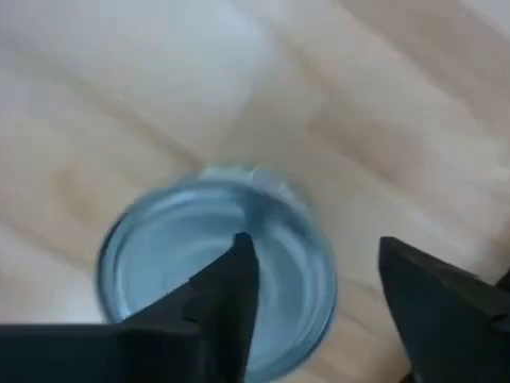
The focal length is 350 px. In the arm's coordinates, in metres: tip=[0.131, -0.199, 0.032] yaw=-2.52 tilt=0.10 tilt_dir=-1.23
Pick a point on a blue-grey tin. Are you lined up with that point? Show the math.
Blue-grey tin: at (170, 250)
Spot straight below the gripper: (324, 251)
Gap right in the picture: about -0.050 m
Gap up in the picture: about 0.000 m
Picture right, in the arm's axes = (cos(yaw), sin(yaw)) = (cos(-2.52), sin(-2.52)) = (-0.813, -0.582)
Picture up, in the arm's axes = (-sin(yaw), cos(yaw)) = (0.582, -0.813)
Move = gap right * picture right + gap up * picture up = -0.050 * (-0.813, -0.582) + 0.000 * (0.582, -0.813) = (0.041, 0.029) m
Goal = tip + move = (0.131, -0.199) + (0.041, 0.029) = (0.172, -0.170) m
Length of the move = sqrt(0.041^2 + 0.029^2) = 0.050 m
Lined up (within 0.02 m)? 0.050 >= 0.02, so no
